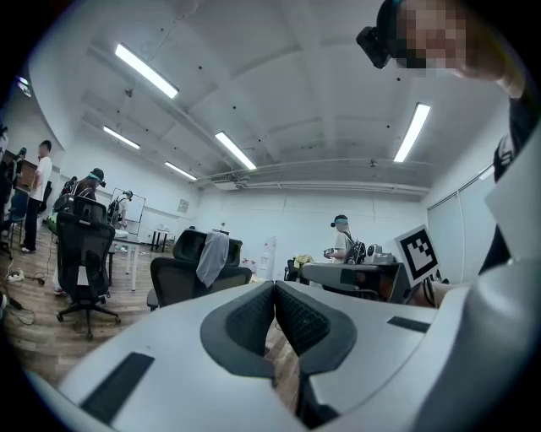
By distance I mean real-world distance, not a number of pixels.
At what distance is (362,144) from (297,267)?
135.13 inches

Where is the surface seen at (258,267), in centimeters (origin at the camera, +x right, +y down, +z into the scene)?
(-40.0, 150.0, 361.3)

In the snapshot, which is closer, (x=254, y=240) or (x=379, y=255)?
(x=379, y=255)

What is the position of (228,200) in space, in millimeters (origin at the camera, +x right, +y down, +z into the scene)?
(-1712, -646, 4894)

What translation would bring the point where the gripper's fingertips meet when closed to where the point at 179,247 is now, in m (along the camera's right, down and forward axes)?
(-0.436, 0.092, 0.400)

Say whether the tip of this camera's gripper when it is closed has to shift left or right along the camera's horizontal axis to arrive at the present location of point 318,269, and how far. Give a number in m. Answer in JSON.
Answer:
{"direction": "right", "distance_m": 0.056}

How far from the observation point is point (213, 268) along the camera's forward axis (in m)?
0.459

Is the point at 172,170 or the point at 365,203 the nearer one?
the point at 365,203

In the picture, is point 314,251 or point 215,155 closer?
point 314,251

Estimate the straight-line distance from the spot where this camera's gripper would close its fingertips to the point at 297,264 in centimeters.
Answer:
252.5

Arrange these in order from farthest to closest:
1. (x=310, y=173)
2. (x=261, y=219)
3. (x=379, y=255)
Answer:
(x=261, y=219) > (x=310, y=173) > (x=379, y=255)

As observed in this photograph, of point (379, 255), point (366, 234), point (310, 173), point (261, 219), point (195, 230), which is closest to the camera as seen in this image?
point (379, 255)

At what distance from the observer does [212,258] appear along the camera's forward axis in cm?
46.1

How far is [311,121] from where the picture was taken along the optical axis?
2.471 metres

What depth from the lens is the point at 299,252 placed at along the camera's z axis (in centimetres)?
338.8

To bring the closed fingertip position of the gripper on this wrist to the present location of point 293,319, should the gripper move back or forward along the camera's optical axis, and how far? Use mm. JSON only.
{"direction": "back", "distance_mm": 32}

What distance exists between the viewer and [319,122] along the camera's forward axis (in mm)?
2450

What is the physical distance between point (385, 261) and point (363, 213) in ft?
12.031

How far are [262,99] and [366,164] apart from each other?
3.053 meters

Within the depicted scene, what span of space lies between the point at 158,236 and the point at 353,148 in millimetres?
7061

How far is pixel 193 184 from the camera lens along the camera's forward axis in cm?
524.0

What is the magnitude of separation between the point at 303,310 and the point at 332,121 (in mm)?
3413

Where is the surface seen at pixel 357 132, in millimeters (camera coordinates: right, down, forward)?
(2047, -2017, 2358)

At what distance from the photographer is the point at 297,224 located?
3625 millimetres

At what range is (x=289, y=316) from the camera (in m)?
0.083

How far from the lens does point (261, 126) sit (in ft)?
8.908

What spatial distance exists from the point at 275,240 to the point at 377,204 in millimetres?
3047
